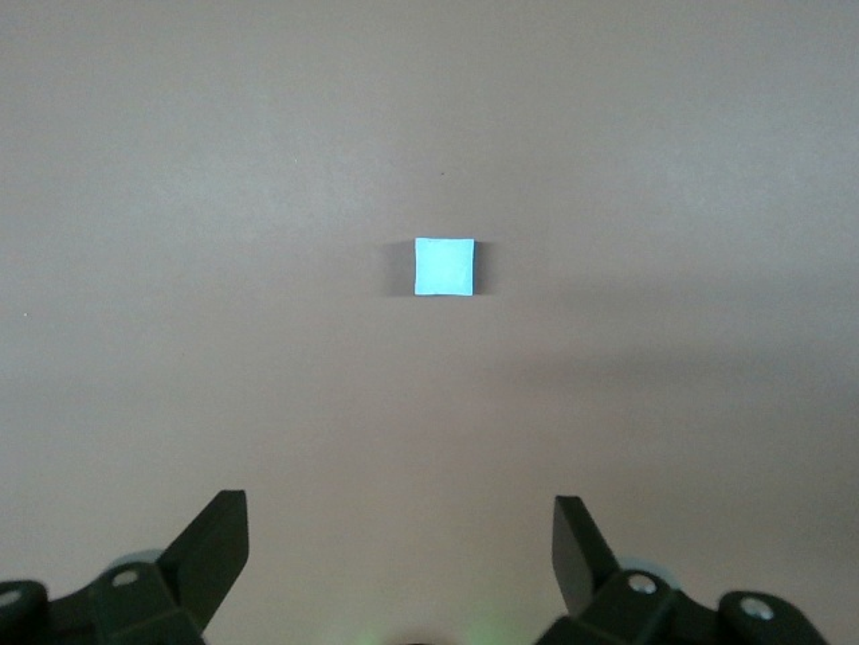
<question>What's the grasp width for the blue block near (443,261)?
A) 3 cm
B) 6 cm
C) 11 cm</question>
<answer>B</answer>
